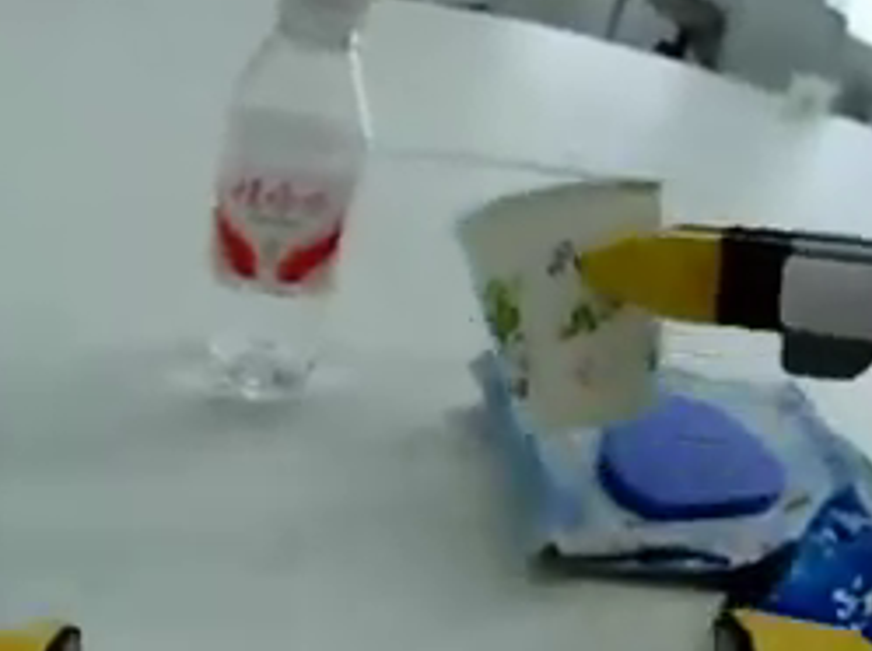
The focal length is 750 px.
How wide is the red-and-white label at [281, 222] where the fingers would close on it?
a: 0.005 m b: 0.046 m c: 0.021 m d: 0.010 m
b
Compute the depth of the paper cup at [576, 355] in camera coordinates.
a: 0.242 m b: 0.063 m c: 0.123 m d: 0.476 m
a
